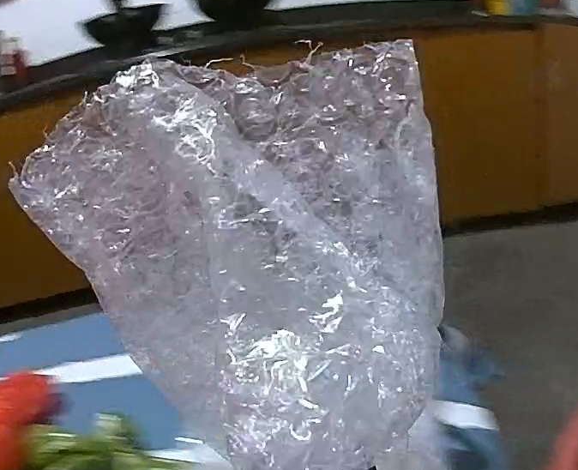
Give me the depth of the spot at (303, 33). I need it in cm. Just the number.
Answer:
149.3
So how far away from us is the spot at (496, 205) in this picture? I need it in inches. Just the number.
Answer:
68.1
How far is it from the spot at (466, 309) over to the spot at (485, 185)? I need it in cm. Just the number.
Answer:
54.6
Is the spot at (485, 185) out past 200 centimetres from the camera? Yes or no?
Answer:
No.
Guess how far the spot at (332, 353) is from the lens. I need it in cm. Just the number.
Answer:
10.0
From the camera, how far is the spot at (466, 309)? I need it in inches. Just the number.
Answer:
52.8
